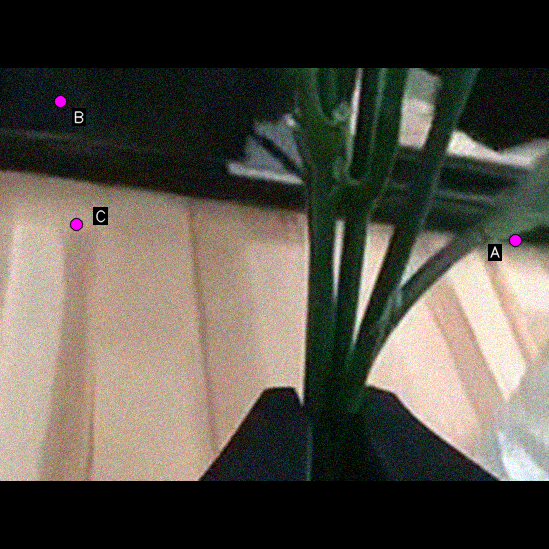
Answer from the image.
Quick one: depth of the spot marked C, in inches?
Somewhere near 18.9 inches.
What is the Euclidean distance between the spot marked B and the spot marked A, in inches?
I'd say 20.1 inches.
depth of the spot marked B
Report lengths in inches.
Approximately 5.1 inches.
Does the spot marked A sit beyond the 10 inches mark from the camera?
Yes.
